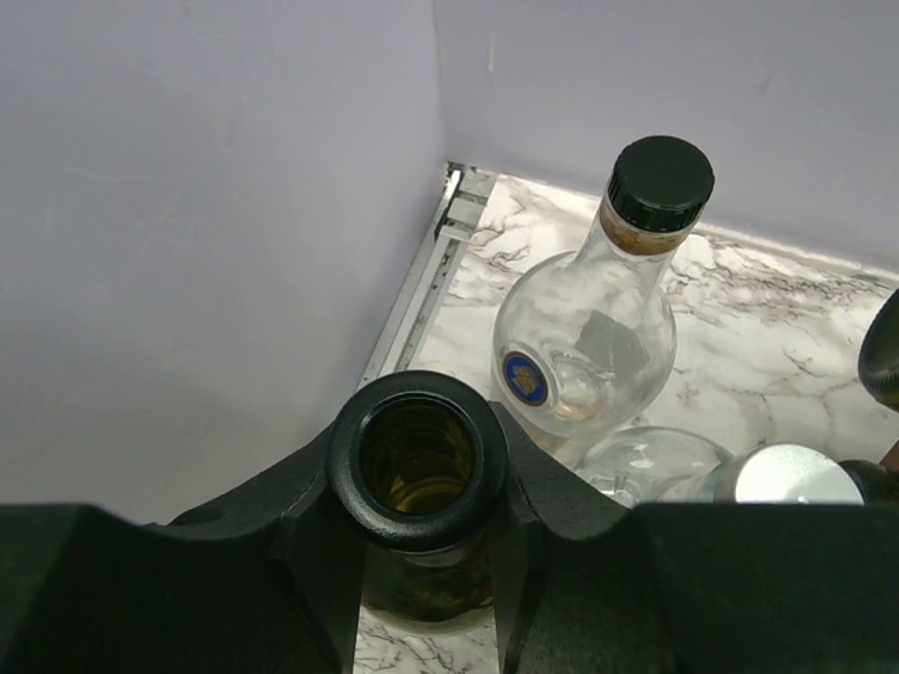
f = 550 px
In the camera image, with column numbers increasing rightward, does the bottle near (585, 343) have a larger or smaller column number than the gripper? larger
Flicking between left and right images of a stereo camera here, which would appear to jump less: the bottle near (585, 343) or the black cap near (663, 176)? the bottle
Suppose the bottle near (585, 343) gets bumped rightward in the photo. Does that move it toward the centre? no
